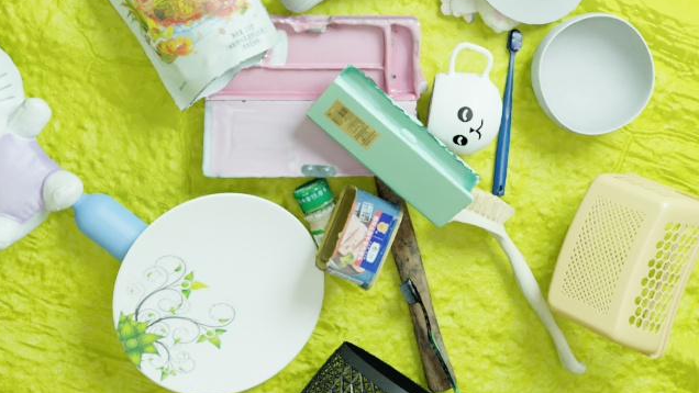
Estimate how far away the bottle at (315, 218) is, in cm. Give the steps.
Edge pixels: (293, 191), (320, 250)
True size ≈ 7.2 cm
Apparent size = √((320 - 293)² + (250 - 191)²) = 65 px
Focal length ≈ 1010 px
Distance = focal length · true size / apparent size = 1010 · 7.2 / 65 = 111.9 cm
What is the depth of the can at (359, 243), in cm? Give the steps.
Edge pixels: (375, 196), (339, 277)
True size ≈ 9.5 cm
Apparent size = √((375 - 339)² + (277 - 196)²) = 89 px
Distance = focal length · true size / apparent size = 1010 · 9.5 / 89 = 107.8 cm
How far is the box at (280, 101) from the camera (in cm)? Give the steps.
Edge pixels: (208, 97), (420, 96)
True size ≈ 22.7 cm
Apparent size = √((420 - 208)² + (97 - 96)²) = 212 px
Distance = focal length · true size / apparent size = 1010 · 22.7 / 212 = 108.1 cm
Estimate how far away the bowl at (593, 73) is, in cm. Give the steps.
Edge pixels: (531, 73), (655, 73)
True size ≈ 13.7 cm
Apparent size = 655 - 531 = 124 px
Distance = focal length · true size / apparent size = 1010 · 13.7 / 124 = 111.6 cm
